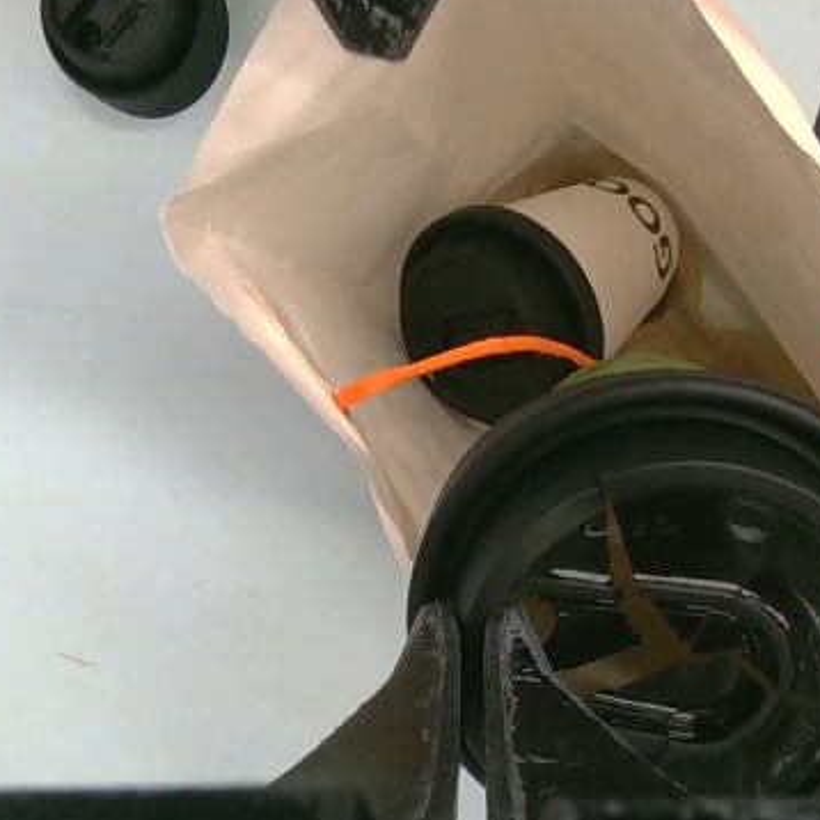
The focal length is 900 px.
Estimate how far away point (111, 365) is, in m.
0.509
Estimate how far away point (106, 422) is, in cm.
51.5
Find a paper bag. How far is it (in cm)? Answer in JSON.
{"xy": [335, 152], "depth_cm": 24.7}
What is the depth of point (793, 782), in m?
0.156
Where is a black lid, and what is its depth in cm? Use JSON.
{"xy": [136, 26], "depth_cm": 43.9}
